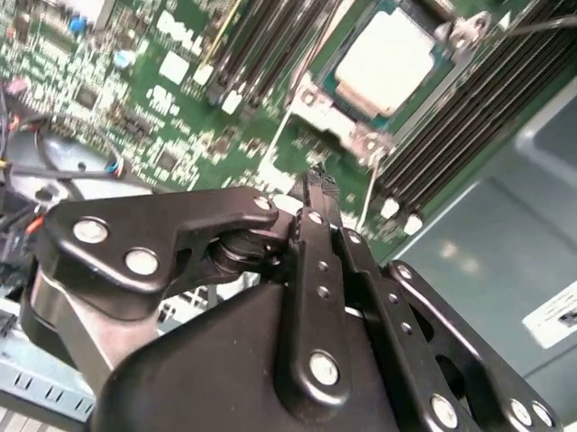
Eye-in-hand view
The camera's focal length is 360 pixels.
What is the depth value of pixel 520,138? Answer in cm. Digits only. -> 21.2
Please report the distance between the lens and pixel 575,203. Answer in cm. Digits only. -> 16.0
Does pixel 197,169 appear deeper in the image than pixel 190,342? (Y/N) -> Y
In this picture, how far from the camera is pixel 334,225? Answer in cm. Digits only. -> 13.7
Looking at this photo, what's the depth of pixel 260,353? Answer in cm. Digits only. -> 6.8
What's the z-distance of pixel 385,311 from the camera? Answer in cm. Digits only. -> 8.9
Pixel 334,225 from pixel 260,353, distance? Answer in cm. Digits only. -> 7.7
